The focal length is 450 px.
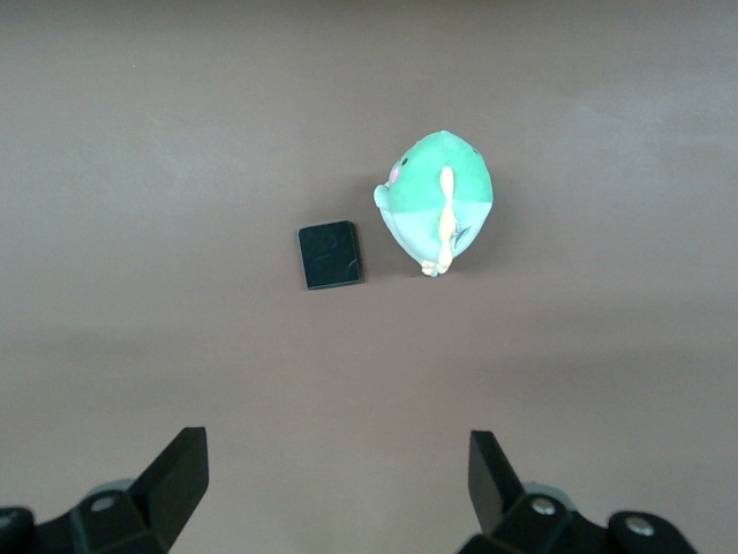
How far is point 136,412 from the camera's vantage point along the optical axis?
2.120ft

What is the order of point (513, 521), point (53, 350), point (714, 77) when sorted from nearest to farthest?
1. point (513, 521)
2. point (714, 77)
3. point (53, 350)

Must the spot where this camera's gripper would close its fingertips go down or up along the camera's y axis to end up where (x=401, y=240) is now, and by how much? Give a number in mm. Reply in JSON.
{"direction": "up", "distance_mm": 103}

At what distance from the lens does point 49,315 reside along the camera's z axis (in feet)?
2.063

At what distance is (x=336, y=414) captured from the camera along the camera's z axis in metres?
0.636

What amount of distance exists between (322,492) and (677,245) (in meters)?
0.602

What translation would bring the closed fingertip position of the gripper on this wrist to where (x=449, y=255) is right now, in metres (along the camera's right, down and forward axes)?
(0.085, -0.082, 0.265)

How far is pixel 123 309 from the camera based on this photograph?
62.5 centimetres

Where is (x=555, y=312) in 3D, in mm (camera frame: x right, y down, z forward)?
(249, 45, 604)

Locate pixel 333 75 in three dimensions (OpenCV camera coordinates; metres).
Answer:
(-0.049, -0.261, 0.571)

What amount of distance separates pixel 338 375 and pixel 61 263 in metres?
0.417

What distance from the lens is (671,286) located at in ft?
1.948

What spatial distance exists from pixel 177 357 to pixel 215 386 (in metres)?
0.068

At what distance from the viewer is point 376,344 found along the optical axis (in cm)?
61.9

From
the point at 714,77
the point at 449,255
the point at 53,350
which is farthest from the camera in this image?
the point at 53,350

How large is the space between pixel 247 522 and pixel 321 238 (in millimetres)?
442

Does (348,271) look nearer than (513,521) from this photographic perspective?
No

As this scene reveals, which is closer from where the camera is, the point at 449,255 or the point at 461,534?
the point at 449,255

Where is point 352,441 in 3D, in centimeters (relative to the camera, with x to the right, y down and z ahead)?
(-2.8, 23.4, 64.1)

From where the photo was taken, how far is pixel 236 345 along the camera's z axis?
2.056 feet

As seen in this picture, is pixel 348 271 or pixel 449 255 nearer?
pixel 449 255

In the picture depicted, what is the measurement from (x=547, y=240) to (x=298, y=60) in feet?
1.313

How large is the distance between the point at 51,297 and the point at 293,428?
390 millimetres

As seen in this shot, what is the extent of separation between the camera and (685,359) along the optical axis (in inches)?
23.89

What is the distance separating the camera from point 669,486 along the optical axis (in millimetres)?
634

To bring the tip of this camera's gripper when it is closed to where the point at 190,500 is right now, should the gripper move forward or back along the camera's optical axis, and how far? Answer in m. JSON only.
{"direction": "back", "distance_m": 0.028}

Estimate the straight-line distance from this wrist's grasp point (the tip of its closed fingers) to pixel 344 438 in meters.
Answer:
0.507
